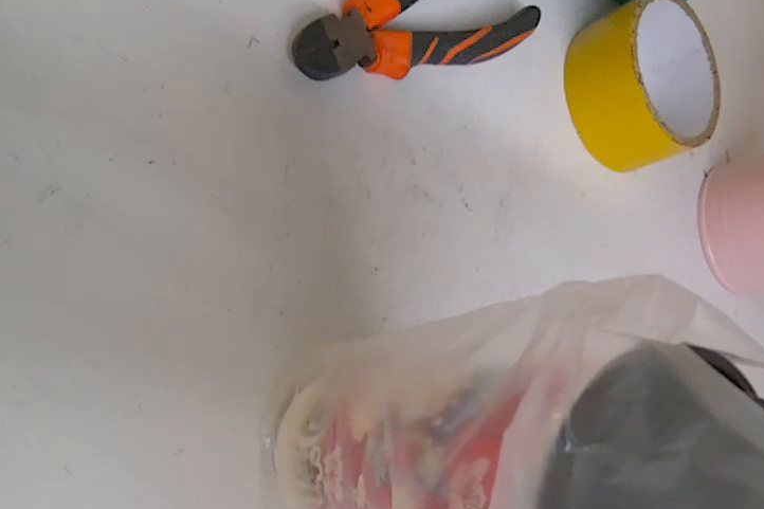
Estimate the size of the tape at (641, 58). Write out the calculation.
True span ~ 8.2 cm
Edge pixels: (614, 11), (669, 155)
Span in pixels = sqrt((669 - 614)**2 + (155 - 11)**2) = 154 px
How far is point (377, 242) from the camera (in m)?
0.334
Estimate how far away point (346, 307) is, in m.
0.321
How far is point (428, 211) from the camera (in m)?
0.354
